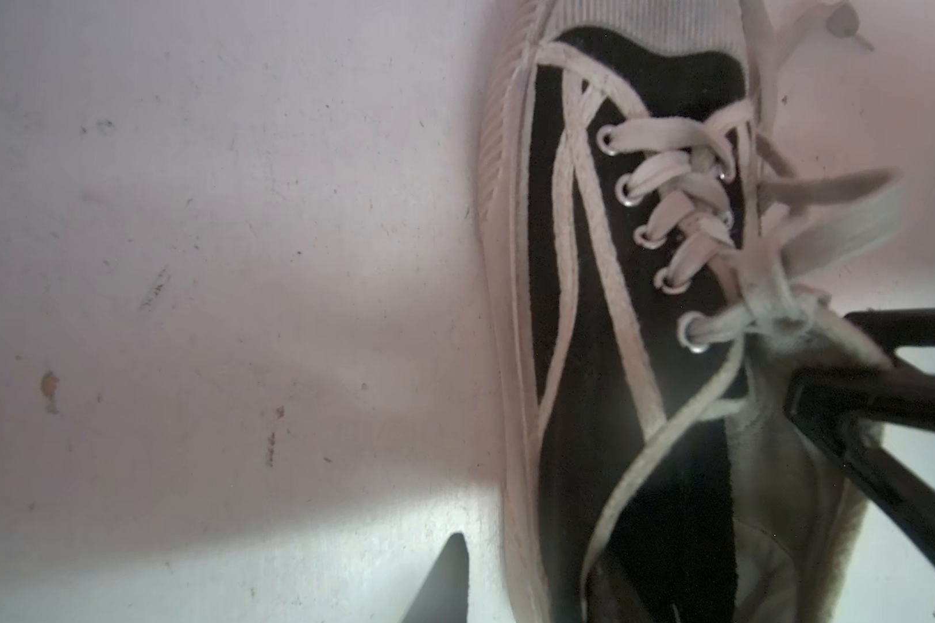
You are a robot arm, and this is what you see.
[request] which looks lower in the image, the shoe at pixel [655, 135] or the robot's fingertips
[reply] the robot's fingertips
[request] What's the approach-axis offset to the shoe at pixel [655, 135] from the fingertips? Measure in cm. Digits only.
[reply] 6
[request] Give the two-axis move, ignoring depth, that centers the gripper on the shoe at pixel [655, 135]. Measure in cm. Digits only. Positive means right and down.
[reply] 4, -9
